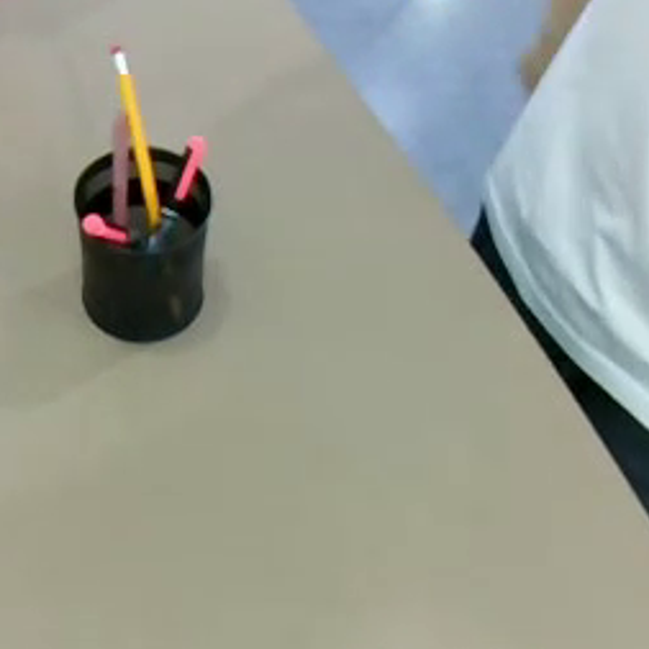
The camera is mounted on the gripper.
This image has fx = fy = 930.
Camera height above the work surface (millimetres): 518
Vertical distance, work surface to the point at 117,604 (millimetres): 0
